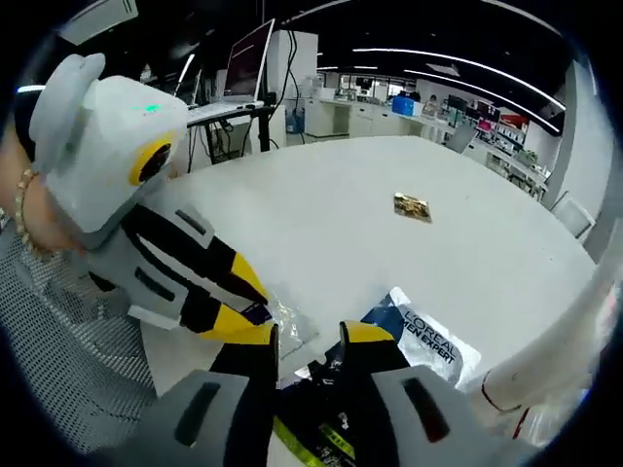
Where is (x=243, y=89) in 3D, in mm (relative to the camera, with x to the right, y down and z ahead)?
(-182, -402, 446)

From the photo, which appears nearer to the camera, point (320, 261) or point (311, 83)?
point (320, 261)

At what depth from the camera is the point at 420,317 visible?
154mm

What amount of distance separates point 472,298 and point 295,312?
193 mm

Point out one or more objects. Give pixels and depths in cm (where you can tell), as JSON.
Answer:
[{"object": "dark blue packet", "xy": [427, 341], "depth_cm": 13.3}, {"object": "yellow-green strip", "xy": [290, 442]}, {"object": "small gold sachet", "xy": [412, 207], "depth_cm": 30.4}]

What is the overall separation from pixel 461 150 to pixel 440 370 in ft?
6.202

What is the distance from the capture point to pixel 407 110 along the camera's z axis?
2015 millimetres

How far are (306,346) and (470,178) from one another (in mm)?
649

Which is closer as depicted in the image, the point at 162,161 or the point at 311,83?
the point at 162,161

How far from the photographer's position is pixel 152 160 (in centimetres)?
6.3

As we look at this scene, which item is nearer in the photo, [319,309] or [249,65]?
[319,309]

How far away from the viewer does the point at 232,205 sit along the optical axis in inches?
11.55

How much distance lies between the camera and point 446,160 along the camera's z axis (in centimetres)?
59.0

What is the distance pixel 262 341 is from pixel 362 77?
20.083ft

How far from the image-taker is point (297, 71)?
305.6 cm

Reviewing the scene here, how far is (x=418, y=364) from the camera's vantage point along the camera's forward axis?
11.9 centimetres

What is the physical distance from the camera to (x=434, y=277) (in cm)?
19.3

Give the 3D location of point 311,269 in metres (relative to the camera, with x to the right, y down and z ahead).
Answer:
(0.002, 0.036, 0.202)
